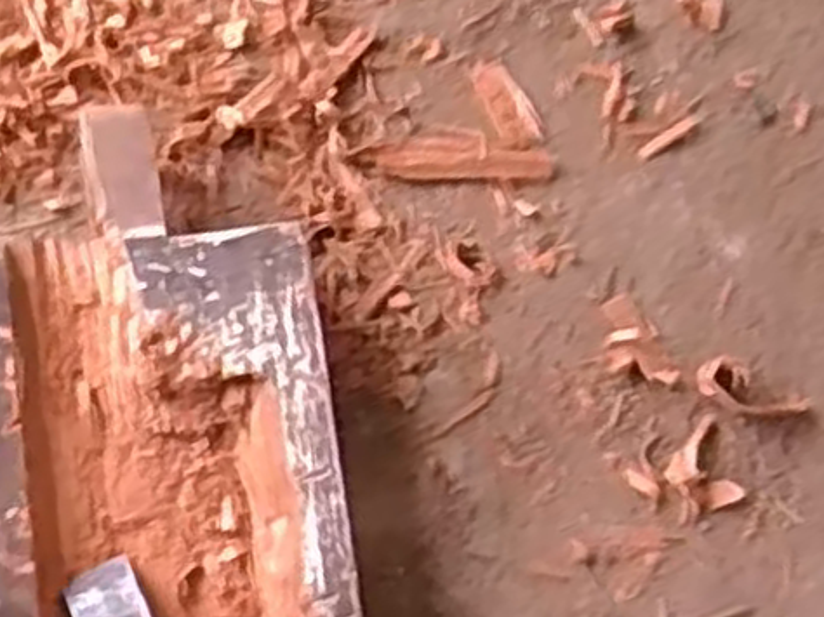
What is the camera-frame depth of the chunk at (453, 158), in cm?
53.0
